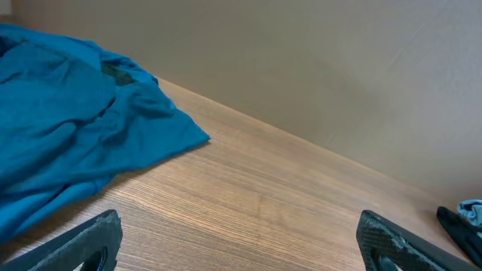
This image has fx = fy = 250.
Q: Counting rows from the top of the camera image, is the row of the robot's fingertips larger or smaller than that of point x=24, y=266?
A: Smaller
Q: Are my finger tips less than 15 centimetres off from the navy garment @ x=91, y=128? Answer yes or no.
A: No
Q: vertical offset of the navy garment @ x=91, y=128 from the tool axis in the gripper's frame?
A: Down: 4.9 centimetres
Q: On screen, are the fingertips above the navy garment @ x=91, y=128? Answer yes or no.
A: No
